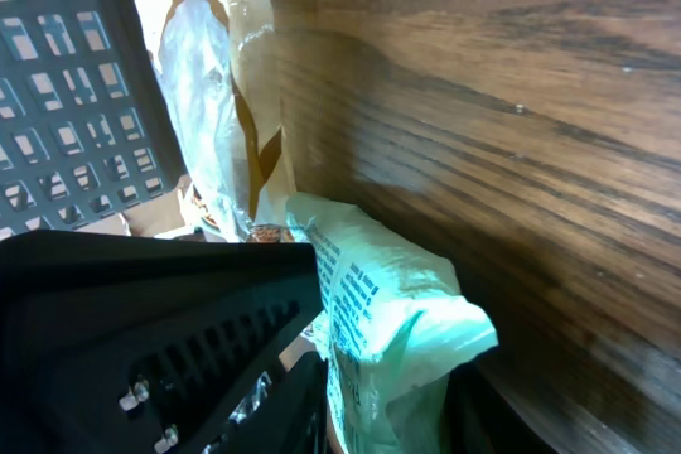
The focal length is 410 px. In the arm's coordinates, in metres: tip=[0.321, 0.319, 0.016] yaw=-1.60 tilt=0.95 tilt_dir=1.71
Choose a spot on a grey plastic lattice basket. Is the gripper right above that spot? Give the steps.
Grey plastic lattice basket: at (87, 145)
Where the gripper would land: (395, 375)
Gap right in the image ≈ -0.364 m
Gap up in the image ≈ -0.046 m (measured in the arm's xy plane; from this camera angle, the point appears above the landing spot)
Image right, in the arm's axes = (cos(yaw), sin(yaw)) = (cos(-1.60), sin(-1.60)) = (-0.029, -1.000)
Image up, in the arm's axes = (-sin(yaw), cos(yaw)) = (1.000, -0.029)
Move = gap right · image right + gap up · image up = -0.364 · (-0.029, -1.000) + (-0.046) · (1.000, -0.029) = (-0.035, 0.365) m
Goal = tip + move = (0.321, 0.319) + (-0.035, 0.365) = (0.286, 0.684) m
Distance to move = √((-0.035)² + 0.365²) = 0.367 m
Lined up (within 0.02 m)? 0.367 ≥ 0.02, so no
